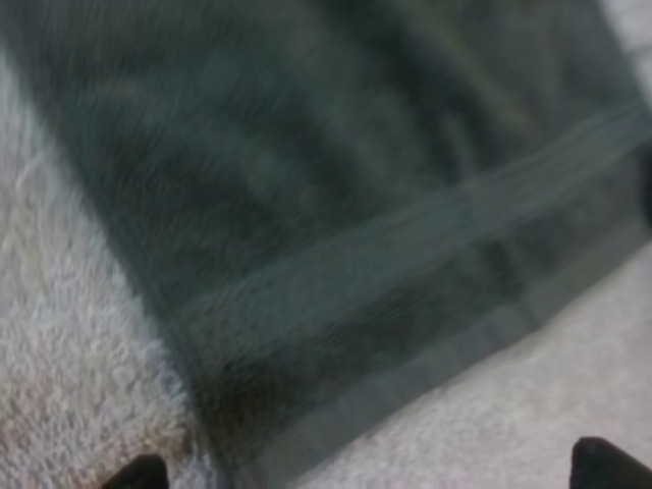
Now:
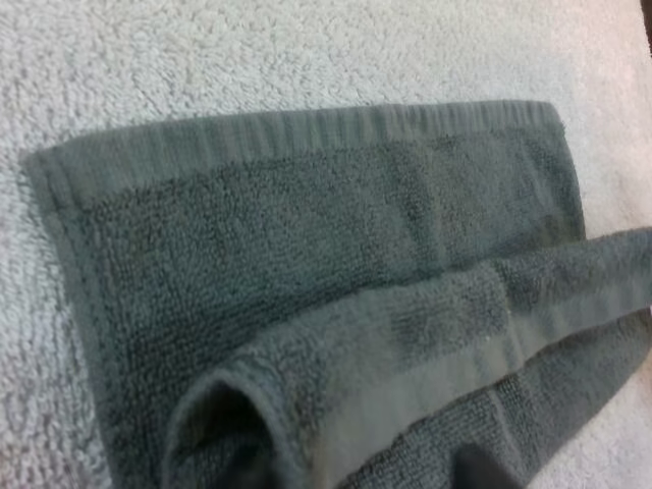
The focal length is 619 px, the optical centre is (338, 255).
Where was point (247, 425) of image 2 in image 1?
out of view
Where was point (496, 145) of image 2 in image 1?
out of view
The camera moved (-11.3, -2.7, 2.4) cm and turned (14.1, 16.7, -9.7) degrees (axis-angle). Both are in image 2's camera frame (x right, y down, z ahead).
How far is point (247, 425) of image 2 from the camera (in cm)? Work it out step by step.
Match in image 1: out of view, so can't triangulate
Estimated depth ≈ 10.1 cm
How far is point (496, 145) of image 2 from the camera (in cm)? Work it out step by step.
Match in image 1: out of view, so can't triangulate
Estimated depth ≈ 18.9 cm
